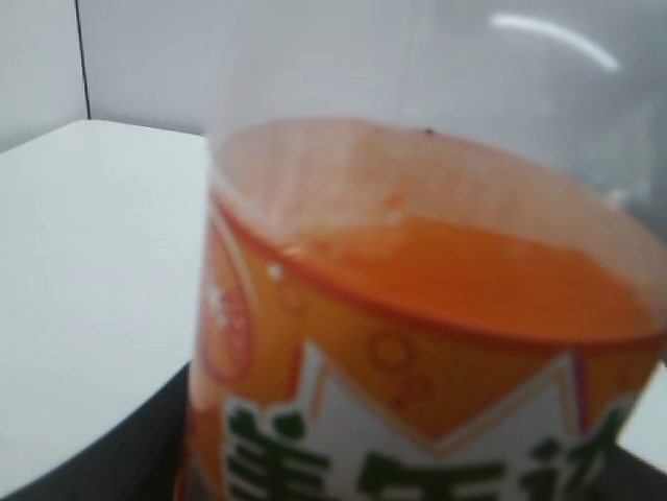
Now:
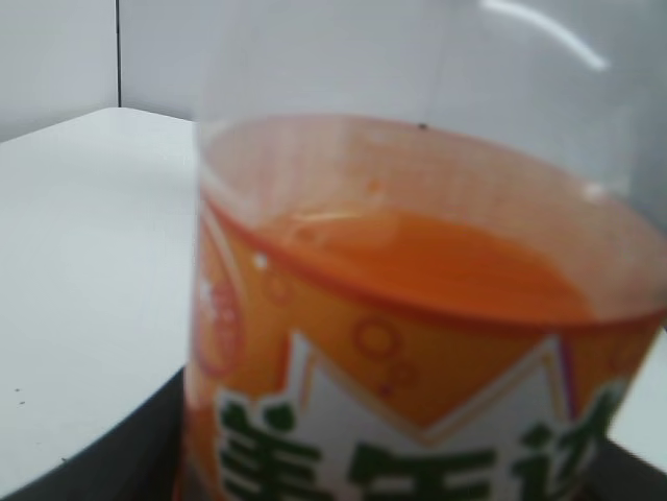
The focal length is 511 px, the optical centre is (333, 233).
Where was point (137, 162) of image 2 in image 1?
[114, 182]
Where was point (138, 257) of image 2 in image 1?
[119, 285]
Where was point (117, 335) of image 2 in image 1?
[102, 371]
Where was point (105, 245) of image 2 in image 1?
[86, 275]
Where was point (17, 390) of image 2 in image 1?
[6, 438]
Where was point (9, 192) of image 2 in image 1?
out of view
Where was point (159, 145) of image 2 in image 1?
[137, 161]
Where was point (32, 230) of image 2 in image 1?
[12, 264]
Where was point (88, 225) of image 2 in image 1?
[68, 255]
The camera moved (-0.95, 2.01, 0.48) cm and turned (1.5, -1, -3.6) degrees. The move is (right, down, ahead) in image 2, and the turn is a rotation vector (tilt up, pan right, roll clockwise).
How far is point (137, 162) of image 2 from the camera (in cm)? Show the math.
Same point in image 1: (114, 182)
Lens distortion: small
Without the rotation = (114, 182) rotated by (-1.5, 1, 3.6) degrees = (128, 183)
Disparity in y = 183 − 162 = 21 px
Pixels from centre = 183 − 233 = -50 px
Depth = (focal length × move down − pixels from centre × move ahead) / disparity = (511 × 2.01 − (-50) × 0.48) / 21 = (1027.11 − (-24)) / 21 = 1051.11 / 21 = 50.1 cm
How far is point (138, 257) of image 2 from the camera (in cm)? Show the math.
Same point in image 1: (119, 285)
Lens distortion: small
Without the rotation = (119, 285) rotated by (-1.5, 1, 3.6) degrees = (126, 285)
Disparity in y = 285 − 257 = 28 px
Pixels from centre = 285 − 233 = 52 px
Depth = (focal length × move down − pixels from centre × move ahead) / disparity = (511 × 2.01 − 52 × 0.48) / 28 = (1027.11 − 24.96) / 28 = 1002.15 / 28 = 35.8 cm
